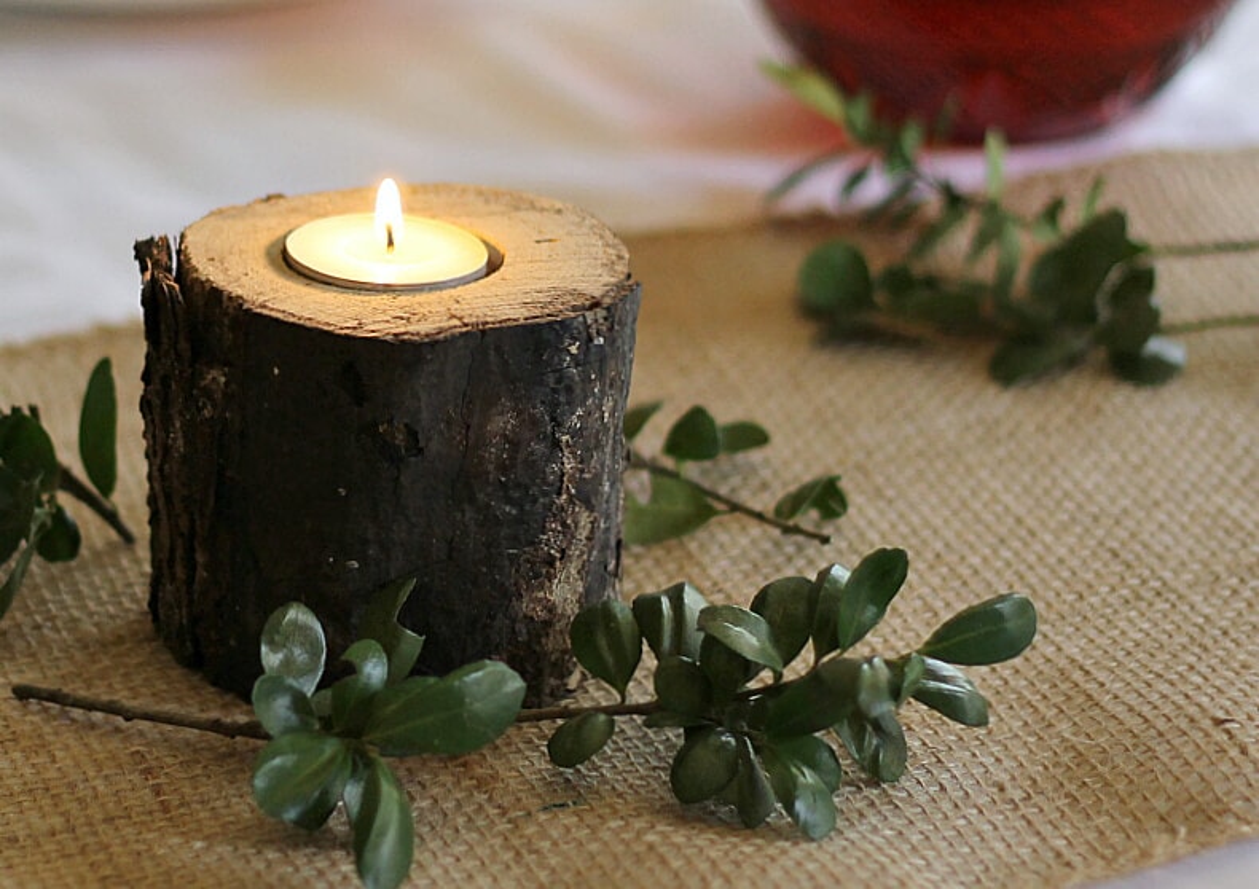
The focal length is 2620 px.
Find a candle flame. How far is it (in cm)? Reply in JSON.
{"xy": [389, 214], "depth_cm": 49.4}
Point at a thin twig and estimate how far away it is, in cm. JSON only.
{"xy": [257, 727], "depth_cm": 47.5}
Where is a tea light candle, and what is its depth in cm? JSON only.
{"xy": [386, 249], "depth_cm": 49.2}
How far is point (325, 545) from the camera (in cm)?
47.8
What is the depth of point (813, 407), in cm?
64.1
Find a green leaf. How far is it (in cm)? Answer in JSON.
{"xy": [445, 711], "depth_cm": 43.9}
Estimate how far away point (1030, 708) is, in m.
0.51
